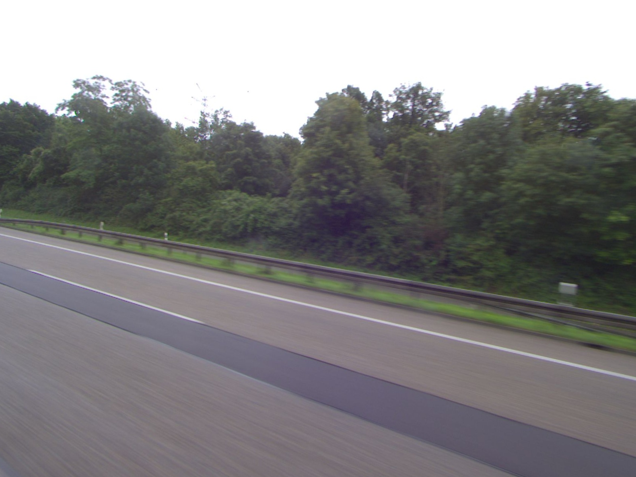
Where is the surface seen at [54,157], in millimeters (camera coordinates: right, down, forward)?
(-30742, -9087, 47160)

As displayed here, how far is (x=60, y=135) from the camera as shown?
1949 inches

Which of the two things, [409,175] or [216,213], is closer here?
[216,213]

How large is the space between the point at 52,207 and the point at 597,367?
54747 mm

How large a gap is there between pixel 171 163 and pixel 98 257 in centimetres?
3170

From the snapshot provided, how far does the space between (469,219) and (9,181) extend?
53.8 m

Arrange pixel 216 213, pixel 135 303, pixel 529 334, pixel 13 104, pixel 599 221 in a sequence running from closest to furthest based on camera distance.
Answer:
1. pixel 135 303
2. pixel 529 334
3. pixel 599 221
4. pixel 216 213
5. pixel 13 104

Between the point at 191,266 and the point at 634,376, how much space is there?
48.1 ft

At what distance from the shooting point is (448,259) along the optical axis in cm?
2861

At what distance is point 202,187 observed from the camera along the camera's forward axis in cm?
4133

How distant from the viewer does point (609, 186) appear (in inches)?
1053

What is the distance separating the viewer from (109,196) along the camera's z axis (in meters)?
42.8

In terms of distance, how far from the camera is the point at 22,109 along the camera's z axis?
51672 mm

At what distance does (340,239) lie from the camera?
106ft

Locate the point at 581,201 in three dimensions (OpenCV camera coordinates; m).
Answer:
(15.48, -2.07, 23.11)

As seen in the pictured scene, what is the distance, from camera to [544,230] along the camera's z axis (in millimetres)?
26812

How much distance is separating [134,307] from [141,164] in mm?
39157

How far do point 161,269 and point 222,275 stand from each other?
2.10 m

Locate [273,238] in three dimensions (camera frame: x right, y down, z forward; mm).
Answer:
(-3879, -22, 35086)

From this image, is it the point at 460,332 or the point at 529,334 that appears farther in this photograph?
the point at 529,334

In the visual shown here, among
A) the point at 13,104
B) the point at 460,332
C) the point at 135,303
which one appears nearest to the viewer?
the point at 135,303

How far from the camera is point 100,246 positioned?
20625mm

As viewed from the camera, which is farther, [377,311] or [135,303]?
[377,311]
